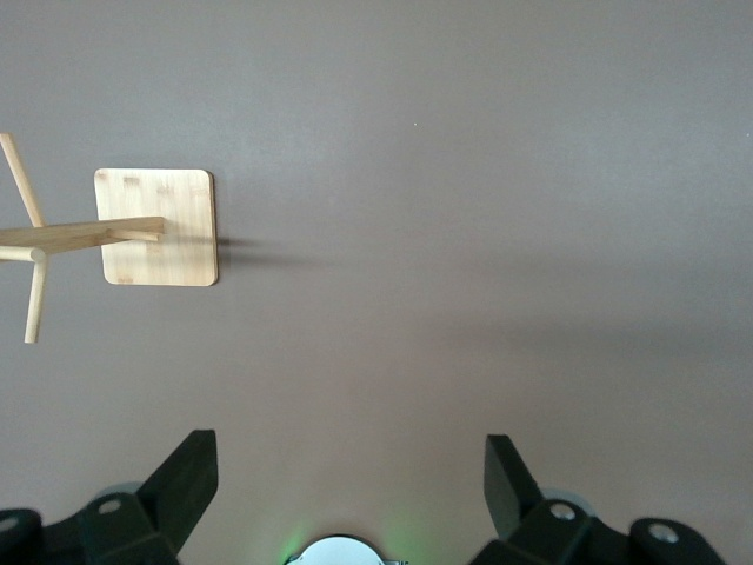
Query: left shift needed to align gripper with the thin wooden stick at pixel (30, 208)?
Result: Yes.
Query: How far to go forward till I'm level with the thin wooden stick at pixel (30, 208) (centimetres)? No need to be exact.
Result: 26
